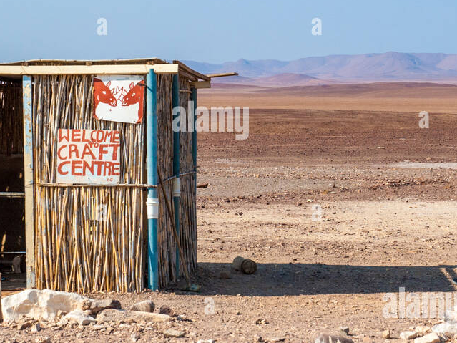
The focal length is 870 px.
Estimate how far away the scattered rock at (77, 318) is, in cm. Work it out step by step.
Opposite edges: (61, 318), (96, 320)
Physical size ≈ 34.2 cm
Apparent size = sqrt((96 - 61)^2 + (320 - 318)^2) = 35 px
Distance from the camera = focal length * physical size / apparent size = 870 * 34.2 / 35 = 850.1 cm
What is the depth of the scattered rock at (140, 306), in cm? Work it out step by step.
Opposite edges: (130, 306), (154, 309)
Physical size ≈ 25.1 cm
Apparent size = sqrt((154 - 130)^2 + (309 - 306)^2) = 24 px
Distance from the camera = focal length * physical size / apparent size = 870 * 25.1 / 24 = 909.9 cm
